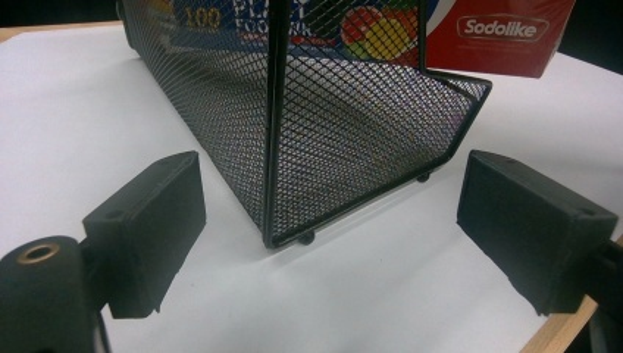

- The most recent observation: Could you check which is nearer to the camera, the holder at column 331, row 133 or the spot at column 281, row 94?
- the spot at column 281, row 94
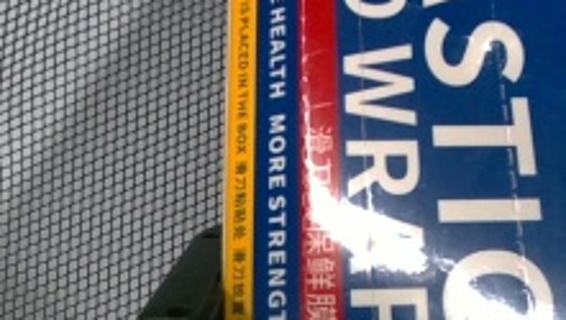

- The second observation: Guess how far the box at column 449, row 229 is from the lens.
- 7.0 cm
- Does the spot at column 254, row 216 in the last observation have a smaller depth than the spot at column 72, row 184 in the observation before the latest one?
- yes
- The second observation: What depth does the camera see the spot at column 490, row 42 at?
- 7.8 cm
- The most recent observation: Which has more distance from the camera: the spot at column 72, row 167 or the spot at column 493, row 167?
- the spot at column 72, row 167
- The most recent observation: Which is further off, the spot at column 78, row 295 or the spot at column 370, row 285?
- the spot at column 78, row 295
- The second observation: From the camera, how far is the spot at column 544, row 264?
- 6.7 cm
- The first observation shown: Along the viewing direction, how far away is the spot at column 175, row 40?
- 20.6 cm
